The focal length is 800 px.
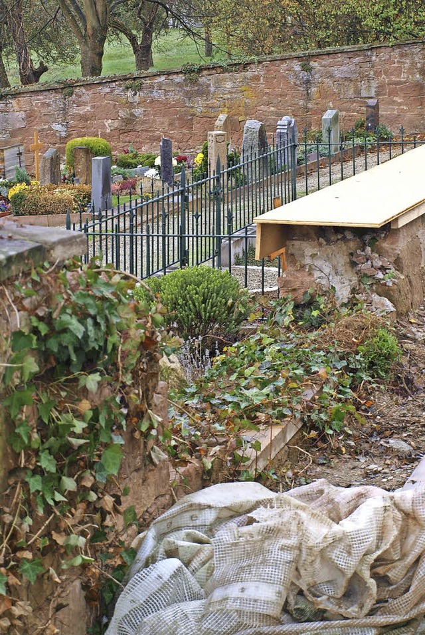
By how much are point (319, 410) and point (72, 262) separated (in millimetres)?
2233

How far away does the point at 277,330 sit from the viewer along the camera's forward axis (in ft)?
17.3

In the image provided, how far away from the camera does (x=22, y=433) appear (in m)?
2.31

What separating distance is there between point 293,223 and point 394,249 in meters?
0.79

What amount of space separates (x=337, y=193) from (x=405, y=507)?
13.1 feet

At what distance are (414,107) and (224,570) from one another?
17114mm

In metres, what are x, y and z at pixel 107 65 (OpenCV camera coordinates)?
(-4.29, -10.32, 32.59)

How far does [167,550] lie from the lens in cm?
283

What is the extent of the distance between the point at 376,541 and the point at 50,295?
53.8 inches

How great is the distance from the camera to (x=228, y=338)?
6070 millimetres

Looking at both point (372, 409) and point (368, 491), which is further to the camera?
point (372, 409)

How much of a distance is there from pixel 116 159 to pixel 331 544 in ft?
61.9

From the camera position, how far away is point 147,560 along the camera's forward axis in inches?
111

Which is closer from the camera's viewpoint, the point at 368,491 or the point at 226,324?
the point at 368,491

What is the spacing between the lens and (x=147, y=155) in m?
19.5

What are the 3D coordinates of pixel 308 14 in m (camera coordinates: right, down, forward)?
(2.54, -8.00, 21.02)

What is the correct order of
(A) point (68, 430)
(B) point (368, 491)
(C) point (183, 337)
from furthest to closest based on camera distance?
(C) point (183, 337) → (B) point (368, 491) → (A) point (68, 430)

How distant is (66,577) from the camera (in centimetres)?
260

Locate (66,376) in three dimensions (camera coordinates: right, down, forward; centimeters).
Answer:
(-46, 18, 248)

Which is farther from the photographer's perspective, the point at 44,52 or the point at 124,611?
the point at 44,52

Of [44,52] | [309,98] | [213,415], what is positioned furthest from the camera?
[44,52]

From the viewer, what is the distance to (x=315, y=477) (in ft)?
13.2

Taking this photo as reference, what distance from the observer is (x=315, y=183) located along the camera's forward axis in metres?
13.4
